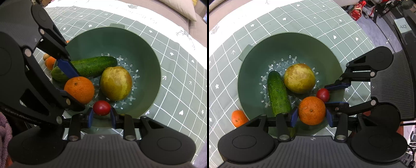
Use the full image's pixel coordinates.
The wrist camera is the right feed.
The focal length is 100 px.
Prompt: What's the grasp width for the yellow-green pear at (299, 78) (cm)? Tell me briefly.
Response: Measured across, the yellow-green pear at (299, 78) comes to 6.3 centimetres.

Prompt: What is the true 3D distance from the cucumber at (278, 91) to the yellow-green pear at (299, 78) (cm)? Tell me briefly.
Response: distance from the cucumber at (278, 91) to the yellow-green pear at (299, 78) is roughly 4.6 centimetres

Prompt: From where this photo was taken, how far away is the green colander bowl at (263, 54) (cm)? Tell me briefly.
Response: The green colander bowl at (263, 54) appears at a camera distance of 17.0 centimetres.

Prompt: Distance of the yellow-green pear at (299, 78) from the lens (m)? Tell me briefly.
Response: The depth of the yellow-green pear at (299, 78) is 0.176 metres.

